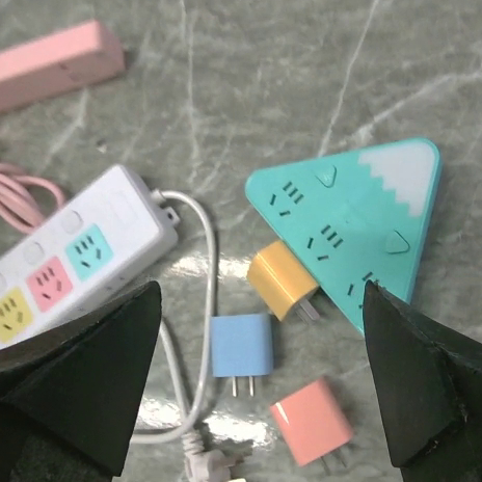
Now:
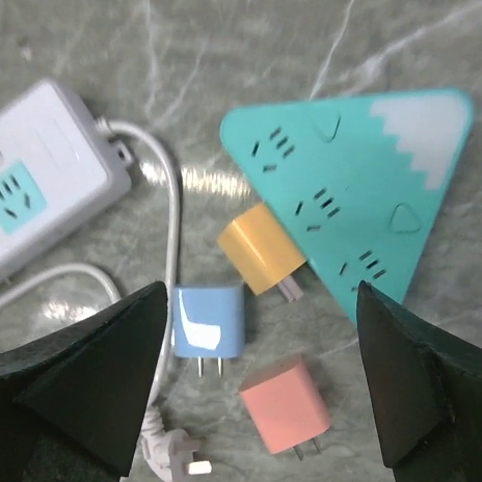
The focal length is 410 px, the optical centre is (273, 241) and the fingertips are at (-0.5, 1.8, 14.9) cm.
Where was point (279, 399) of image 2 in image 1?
[304, 413]
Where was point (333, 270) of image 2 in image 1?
[342, 291]
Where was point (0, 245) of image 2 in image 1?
[76, 290]
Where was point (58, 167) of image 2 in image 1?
[123, 226]
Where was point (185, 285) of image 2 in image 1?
[220, 315]
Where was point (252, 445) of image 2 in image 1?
[285, 466]
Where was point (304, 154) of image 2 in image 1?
[311, 199]
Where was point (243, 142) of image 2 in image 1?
[263, 195]
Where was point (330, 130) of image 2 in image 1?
[329, 178]
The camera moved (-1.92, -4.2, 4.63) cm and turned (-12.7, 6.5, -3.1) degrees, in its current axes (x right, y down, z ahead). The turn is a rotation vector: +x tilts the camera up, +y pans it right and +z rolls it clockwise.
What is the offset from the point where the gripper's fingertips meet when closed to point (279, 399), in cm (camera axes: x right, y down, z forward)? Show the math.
Match in image 1: (304, 413)
Lens distortion: small
Corrected for the turn = (304, 413) rotated by (12.7, -6.5, 3.1) degrees = (250, 314)
Shift in y = 314 - 399 = -85 px
Pixels from centre = 314 - 241 = 73 px
Depth = (focal length * move down - pixels from centre * move ahead) / shift = (410 * (-4.2) - 73 * 4.63) / (-85) = (-1722 - 337.99) / (-85) = -2059.99 / (-85) = 24.2 cm
Right of the camera = (x - centre x) * depth / focal length = (279 - 273) * 24.2 / 410 = 0.4 cm
Down from the camera = (y - centre y) * depth / focal length = (399 - 241) * 24.2 / 410 = 9.3 cm
From the fingertips = (right, down, depth) - fingertips = (0.4, 9.3, 24.2) - (-0.5, 1.8, 14.9) = (0.9, 7.5, 9.3) cm
Between the fingers? no
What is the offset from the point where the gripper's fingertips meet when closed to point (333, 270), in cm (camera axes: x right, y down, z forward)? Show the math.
Match in image 1: (342, 291)
Lens distortion: small
Corrected for the turn = (342, 291) rotated by (12.7, -6.5, 3.1) degrees = (294, 202)
Shift in y = 202 - 270 = -68 px
Pixels from centre = 202 - 241 = -39 px
Depth = (focal length * move down - pixels from centre * move ahead) / shift = (410 * (-4.2) - (-39) * 4.63) / (-68) = (-1722 - (-180.57)) / (-68) = -1541.43 / (-68) = 22.7 cm
Right of the camera = (x - centre x) * depth / focal length = (333 - 273) * 22.7 / 410 = 3.3 cm
Down from the camera = (y - centre y) * depth / focal length = (270 - 241) * 22.7 / 410 = 1.6 cm
From the fingertips = (right, down, depth) - fingertips = (3.3, 1.6, 22.7) - (-0.5, 1.8, 14.9) = (3.8, -0.2, 7.8) cm
Between the fingers? no
